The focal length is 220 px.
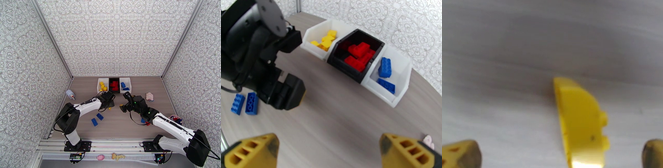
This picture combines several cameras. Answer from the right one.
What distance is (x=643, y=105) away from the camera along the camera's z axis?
146 mm

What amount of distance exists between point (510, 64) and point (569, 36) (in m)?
0.041

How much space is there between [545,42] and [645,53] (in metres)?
0.069

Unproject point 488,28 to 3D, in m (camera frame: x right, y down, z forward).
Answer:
(-0.039, -0.033, 0.125)

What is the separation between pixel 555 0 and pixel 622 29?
0.157 feet

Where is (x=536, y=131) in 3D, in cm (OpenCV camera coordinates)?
(-1.0, 3.2, 14.2)

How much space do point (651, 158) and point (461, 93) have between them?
11.7 cm

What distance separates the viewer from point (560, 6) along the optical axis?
12.7 centimetres

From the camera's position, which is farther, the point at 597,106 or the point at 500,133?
the point at 500,133

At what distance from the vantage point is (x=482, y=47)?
0.127 metres

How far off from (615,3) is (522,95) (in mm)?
84

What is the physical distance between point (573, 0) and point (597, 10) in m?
0.016

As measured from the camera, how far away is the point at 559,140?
0.145 meters

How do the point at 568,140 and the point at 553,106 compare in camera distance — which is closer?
the point at 568,140

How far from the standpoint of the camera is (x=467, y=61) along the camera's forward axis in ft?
0.421

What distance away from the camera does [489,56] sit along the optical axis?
129 mm

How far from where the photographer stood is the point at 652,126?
15.1 centimetres

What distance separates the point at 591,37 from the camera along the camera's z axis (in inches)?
5.22

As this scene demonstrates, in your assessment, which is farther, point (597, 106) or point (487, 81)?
point (487, 81)

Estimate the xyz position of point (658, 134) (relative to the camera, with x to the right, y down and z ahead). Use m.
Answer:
(0.082, 0.043, 0.153)

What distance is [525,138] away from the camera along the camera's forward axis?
5.60 inches
